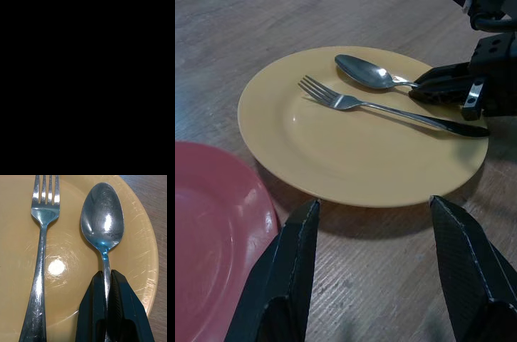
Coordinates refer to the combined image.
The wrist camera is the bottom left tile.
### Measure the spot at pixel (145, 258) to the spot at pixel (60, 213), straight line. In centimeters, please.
8.2 cm

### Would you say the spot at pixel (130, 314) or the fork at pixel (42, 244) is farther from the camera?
the fork at pixel (42, 244)

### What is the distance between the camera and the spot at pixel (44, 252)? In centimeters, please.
11.2 cm

